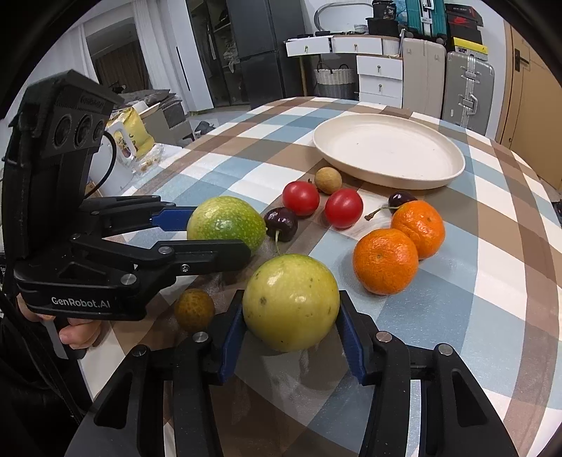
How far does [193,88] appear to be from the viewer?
2.721 m

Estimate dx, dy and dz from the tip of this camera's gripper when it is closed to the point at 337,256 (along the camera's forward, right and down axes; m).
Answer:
(0.055, 0.039, -0.025)

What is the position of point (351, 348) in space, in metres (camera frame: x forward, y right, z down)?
(0.081, 0.026, 0.045)

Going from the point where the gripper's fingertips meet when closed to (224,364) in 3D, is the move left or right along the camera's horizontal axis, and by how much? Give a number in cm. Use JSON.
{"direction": "left", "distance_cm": 2.6}

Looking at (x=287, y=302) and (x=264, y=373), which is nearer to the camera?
(x=287, y=302)

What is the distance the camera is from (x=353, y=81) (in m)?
1.603

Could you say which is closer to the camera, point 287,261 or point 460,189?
point 287,261

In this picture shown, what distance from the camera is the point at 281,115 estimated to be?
0.470 meters

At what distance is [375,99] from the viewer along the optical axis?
1.492 metres

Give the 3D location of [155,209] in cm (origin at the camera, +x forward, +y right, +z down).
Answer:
(13.9, -10.4, -2.6)

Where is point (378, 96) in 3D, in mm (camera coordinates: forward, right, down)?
(1456, 761, -1283)

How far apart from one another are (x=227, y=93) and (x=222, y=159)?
3141mm

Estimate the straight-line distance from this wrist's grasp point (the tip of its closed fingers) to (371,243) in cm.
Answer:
6.6

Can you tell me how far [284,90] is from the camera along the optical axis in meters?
1.906

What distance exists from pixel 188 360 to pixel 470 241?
254 mm

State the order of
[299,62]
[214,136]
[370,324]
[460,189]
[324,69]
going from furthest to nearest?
1. [299,62]
2. [324,69]
3. [214,136]
4. [460,189]
5. [370,324]

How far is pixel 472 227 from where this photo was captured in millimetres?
180

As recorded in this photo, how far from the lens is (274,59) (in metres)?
1.639

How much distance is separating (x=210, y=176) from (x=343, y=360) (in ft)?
1.007

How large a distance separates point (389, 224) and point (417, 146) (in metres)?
0.208

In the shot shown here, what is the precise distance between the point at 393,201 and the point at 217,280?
0.603 feet

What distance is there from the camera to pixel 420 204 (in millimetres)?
156

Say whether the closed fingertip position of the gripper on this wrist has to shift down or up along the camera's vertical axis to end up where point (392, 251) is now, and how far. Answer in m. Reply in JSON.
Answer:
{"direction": "up", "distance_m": 0.031}

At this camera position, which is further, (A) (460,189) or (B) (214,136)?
(B) (214,136)

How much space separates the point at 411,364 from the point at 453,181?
0.282 m

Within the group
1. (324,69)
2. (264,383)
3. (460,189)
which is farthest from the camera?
(324,69)

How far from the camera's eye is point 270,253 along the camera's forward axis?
0.633ft
